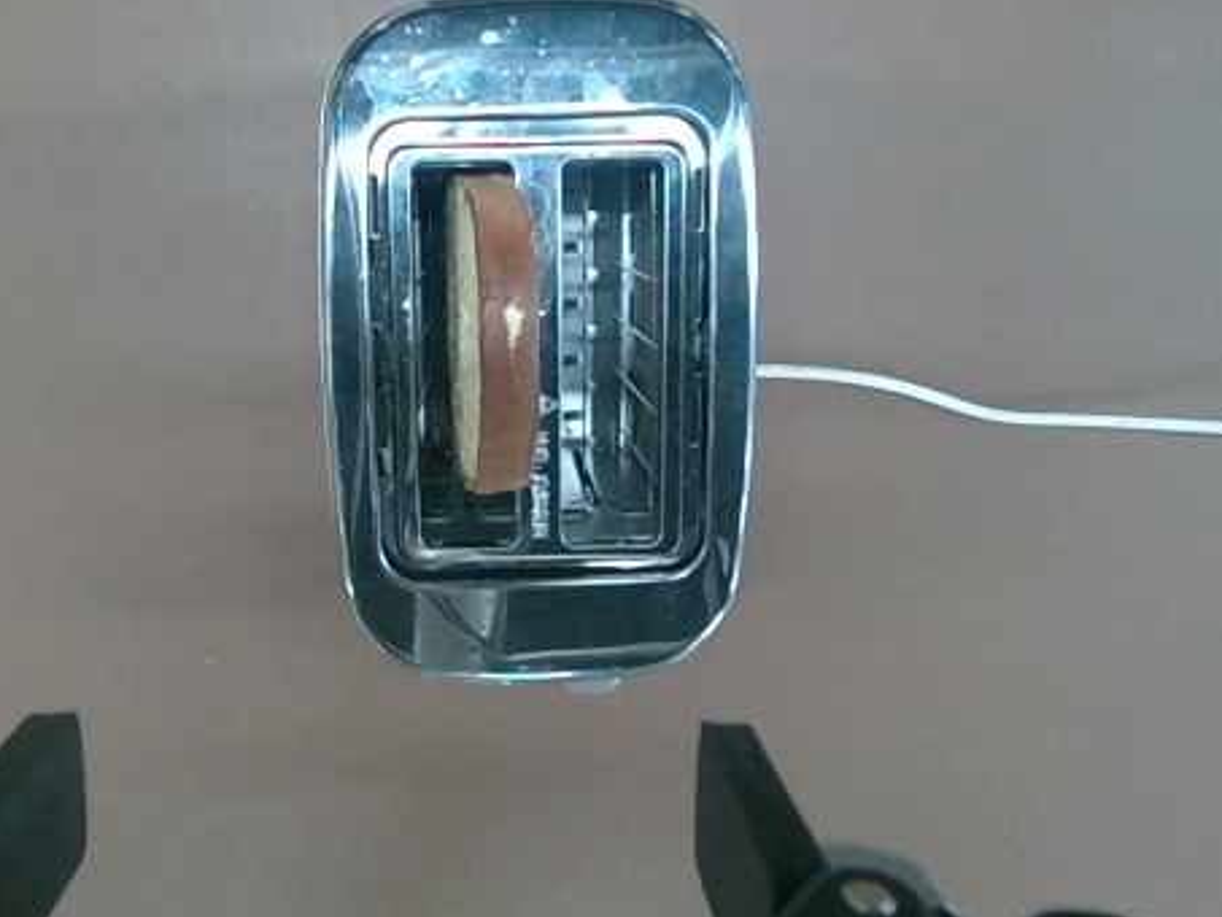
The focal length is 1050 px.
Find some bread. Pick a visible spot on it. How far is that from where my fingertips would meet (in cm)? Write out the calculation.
Where the fingertips would meet: pixel (402, 745), depth ≈ 16.4 cm
Bread: pixel (492, 227), depth ≈ 31.9 cm
Ahead = object depth − fingertip depth = 31.9 − 16.4 = 15.5 cm
Right of the fingertips ≈ 1.7 cm
Down from the fingertips ≈ -10.2 cm
Straight-line distance = √(ahead² + right² + down²) = √(15.5² + 1.7² + (-10.2)²) = 18.6 cm
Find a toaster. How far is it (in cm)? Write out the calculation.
Location: (575, 111)
Edges: (322, 339), (753, 339)
Size in pixels = 753 − 322 = 431 px
Real size ≈ 15.5 cm
Distance from the camera = focal length × real size ÷ size in pixels = 1050 × 15.5 ÷ 431 = 37.8 cm
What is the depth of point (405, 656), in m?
0.389
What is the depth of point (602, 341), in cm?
46.5
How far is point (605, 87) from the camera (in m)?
0.356
